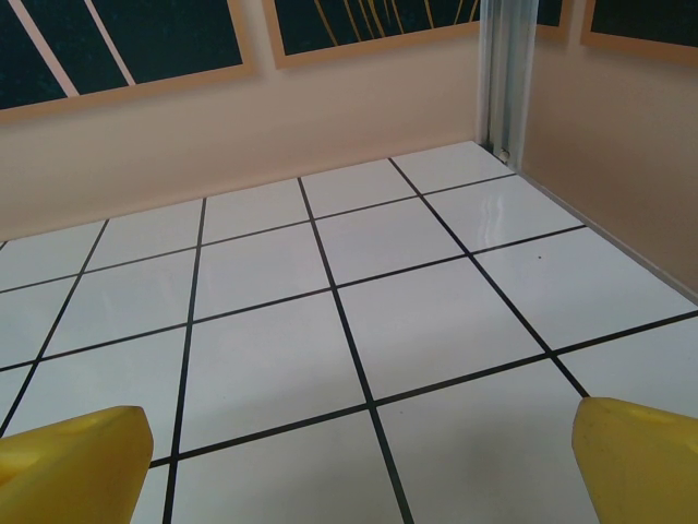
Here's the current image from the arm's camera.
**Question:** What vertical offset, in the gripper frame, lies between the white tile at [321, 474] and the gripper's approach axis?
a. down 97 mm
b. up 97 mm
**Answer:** a

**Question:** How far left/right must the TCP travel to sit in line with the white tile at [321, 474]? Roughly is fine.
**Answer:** left 15 mm

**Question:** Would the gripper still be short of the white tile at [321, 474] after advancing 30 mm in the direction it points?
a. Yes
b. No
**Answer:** a

